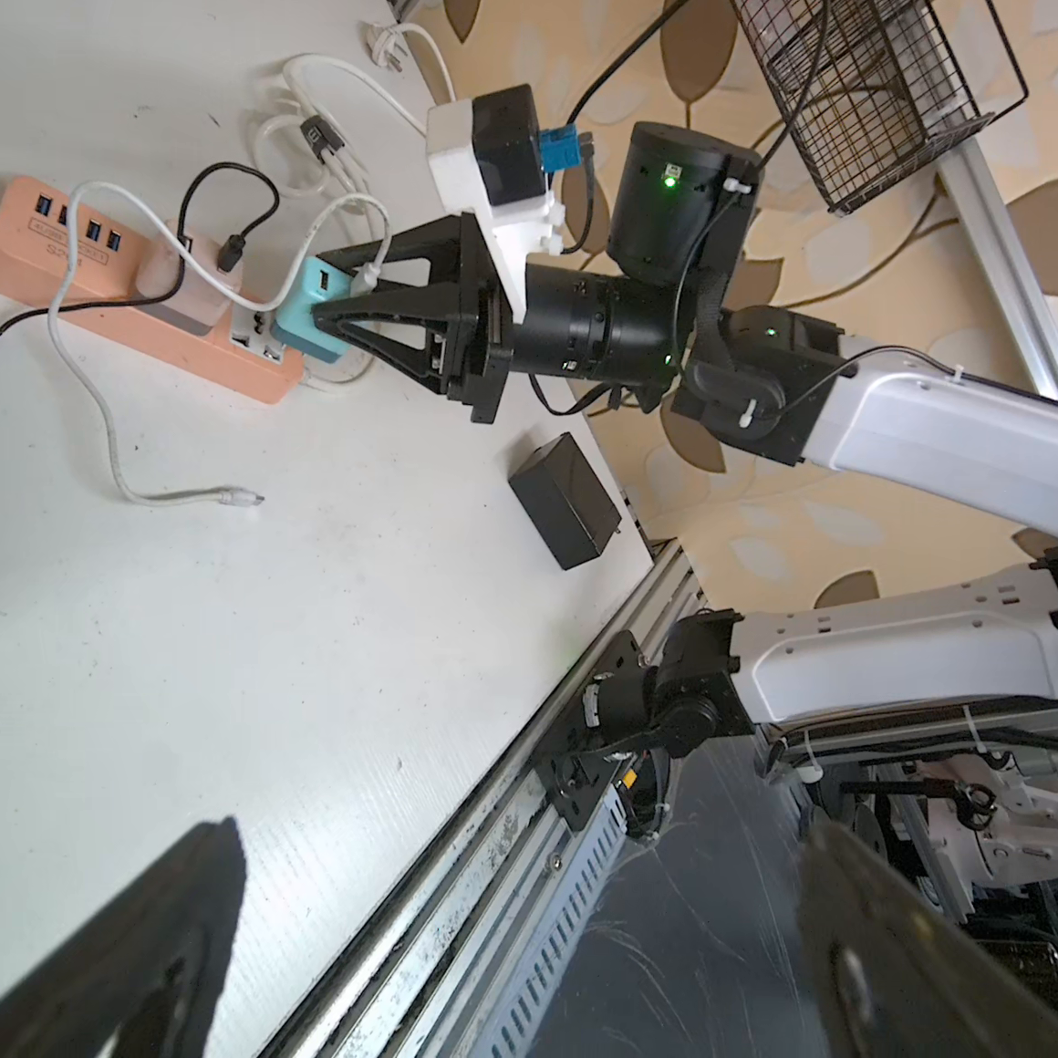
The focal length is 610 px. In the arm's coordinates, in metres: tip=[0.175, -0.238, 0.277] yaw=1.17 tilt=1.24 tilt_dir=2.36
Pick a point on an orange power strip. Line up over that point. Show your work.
Orange power strip: at (21, 265)
Spot straight below the gripper: (32, 918)
Offset right in the image ≈ -0.109 m
Offset up in the image ≈ 0.246 m
Image right, in the arm's axes = (cos(yaw), sin(yaw)) = (cos(1.17), sin(1.17)) = (0.390, 0.921)
Image up, in the arm's axes = (-sin(yaw), cos(yaw)) = (-0.921, 0.390)
Move = offset right · image right + offset up · image up = -0.109 · (0.390, 0.921) + 0.246 · (-0.921, 0.390) = (-0.269, -0.004) m
Goal = tip + move = (0.175, -0.238) + (-0.269, -0.004) = (-0.094, -0.242) m
Length of the move = √((-0.269)² + (-0.004)²) = 0.269 m
Lined up before moving (within 0.02 m)? 0.269 ≥ 0.02, so no
